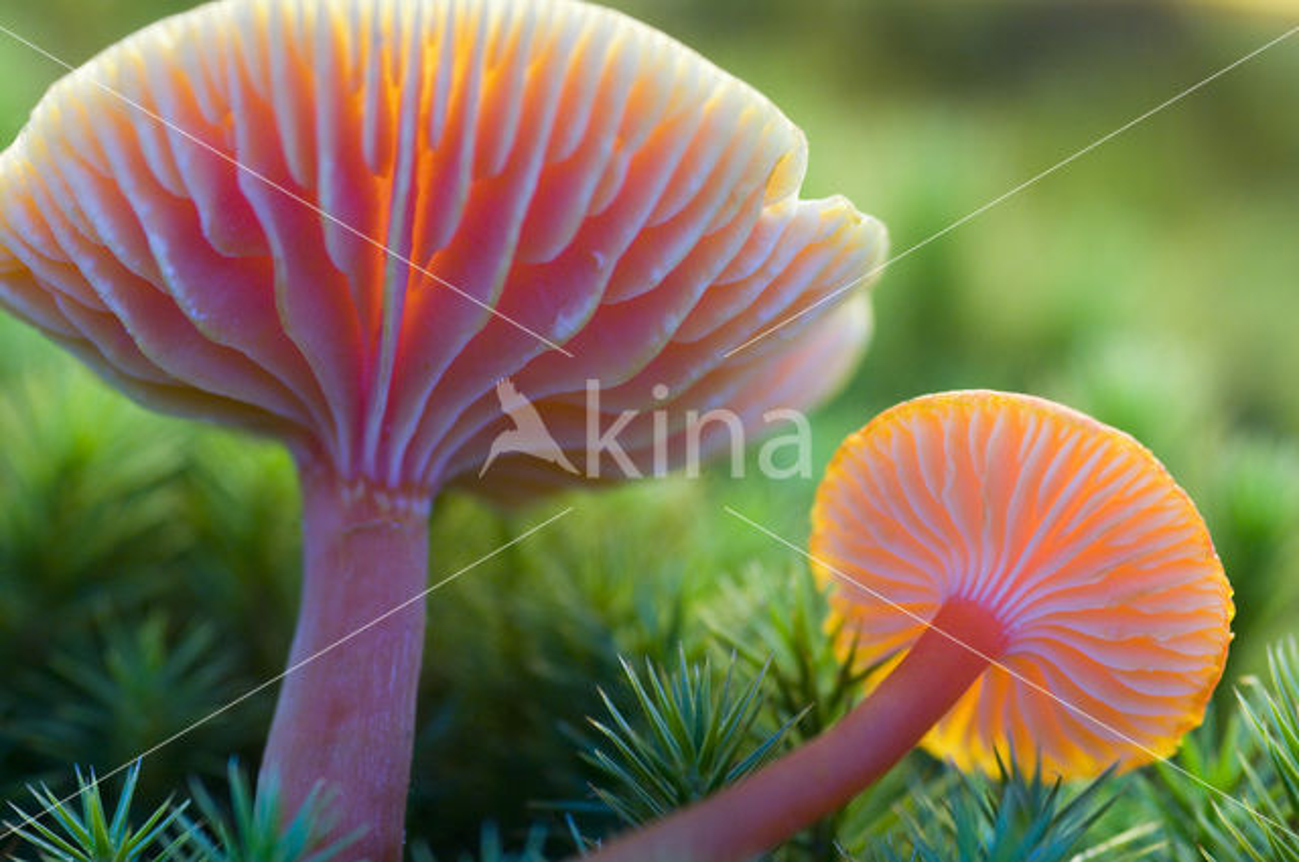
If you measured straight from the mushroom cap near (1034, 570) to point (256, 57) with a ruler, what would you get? 4.8 centimeters
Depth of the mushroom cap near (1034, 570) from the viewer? 9.5 centimeters
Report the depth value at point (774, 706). 10.3 centimeters
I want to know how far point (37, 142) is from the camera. 8.7 centimeters
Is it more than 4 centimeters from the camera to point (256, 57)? yes
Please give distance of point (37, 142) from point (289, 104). 1.3 centimeters
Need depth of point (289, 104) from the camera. 8.6 centimeters
